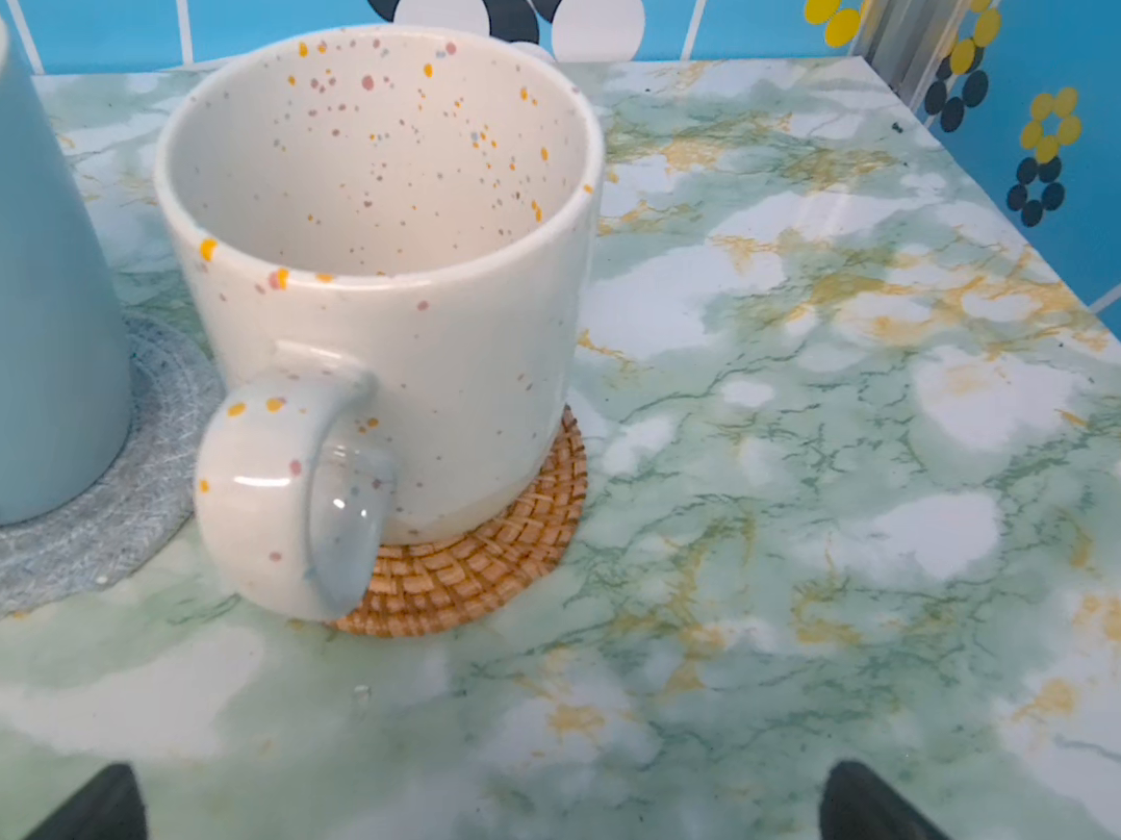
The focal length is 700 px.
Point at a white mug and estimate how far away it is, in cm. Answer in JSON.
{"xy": [380, 169], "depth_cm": 18.5}
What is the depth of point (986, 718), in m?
0.17
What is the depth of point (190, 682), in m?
0.17
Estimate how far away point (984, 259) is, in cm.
28.7
